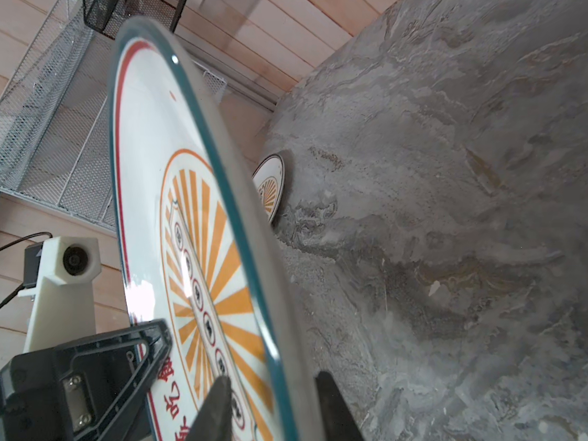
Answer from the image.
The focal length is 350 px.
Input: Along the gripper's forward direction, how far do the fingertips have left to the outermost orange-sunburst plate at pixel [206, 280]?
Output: 0.051 metres
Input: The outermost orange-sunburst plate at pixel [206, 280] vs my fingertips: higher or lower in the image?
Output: higher
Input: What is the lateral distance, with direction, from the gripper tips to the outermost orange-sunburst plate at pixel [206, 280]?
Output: 0.025 metres left
